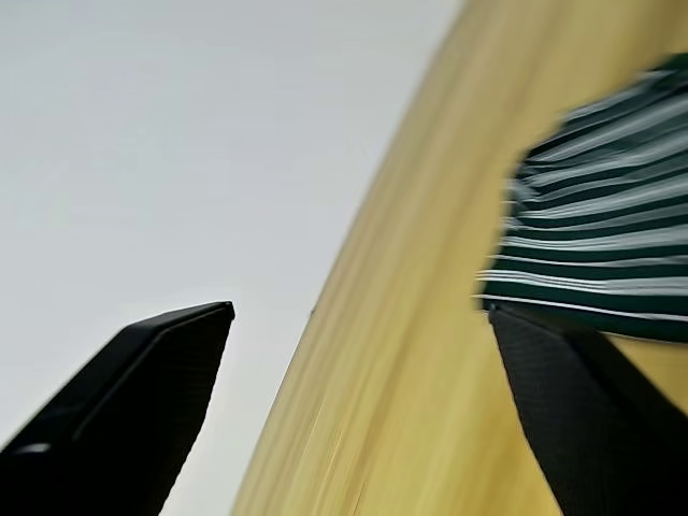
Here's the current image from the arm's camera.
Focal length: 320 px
What's the depth to the surface at 358,274 in inches? Leave out the unit.

25.4

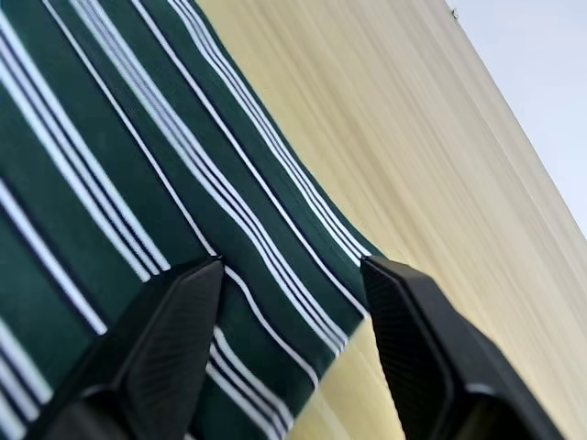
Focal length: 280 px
What's the depth to the surface at 551,426 in inches? Leave out the unit.

1.8

